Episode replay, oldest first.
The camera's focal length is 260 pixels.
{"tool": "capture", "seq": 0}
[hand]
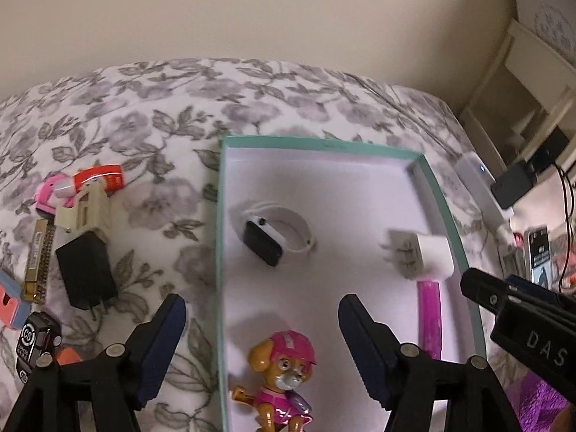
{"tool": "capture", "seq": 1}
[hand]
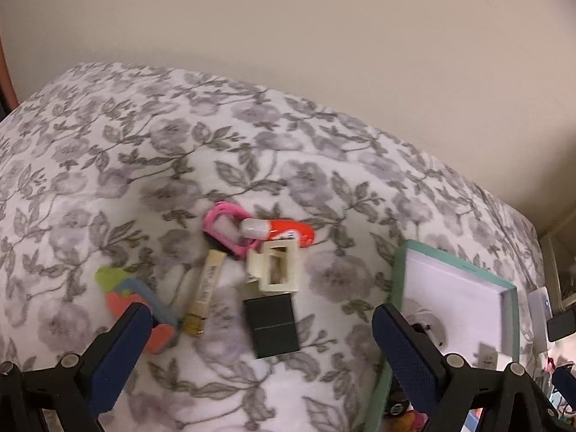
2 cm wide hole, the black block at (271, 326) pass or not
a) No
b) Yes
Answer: a)
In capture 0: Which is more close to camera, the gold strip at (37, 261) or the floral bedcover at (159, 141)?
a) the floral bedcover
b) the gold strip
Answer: b)
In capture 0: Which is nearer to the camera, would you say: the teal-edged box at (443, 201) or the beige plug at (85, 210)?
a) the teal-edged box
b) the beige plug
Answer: b)
